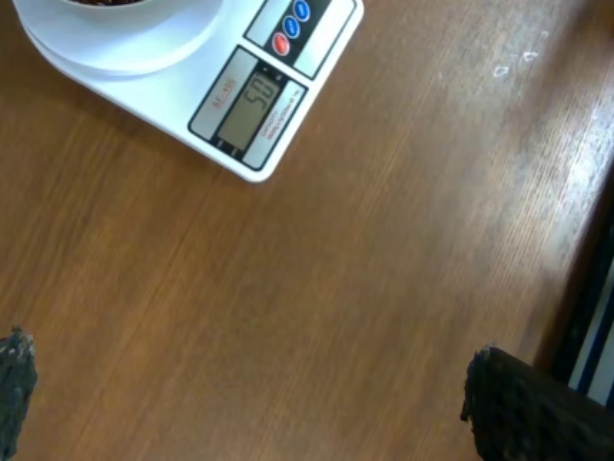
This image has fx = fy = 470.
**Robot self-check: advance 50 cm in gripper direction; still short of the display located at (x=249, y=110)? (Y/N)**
N

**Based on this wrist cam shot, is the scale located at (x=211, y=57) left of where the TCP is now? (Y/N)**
Y

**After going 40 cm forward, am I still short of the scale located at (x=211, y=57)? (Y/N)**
N

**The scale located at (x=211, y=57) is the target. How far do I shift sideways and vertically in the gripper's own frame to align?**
left 3.1 cm and up 2.4 cm

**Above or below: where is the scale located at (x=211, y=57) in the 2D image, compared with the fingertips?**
above

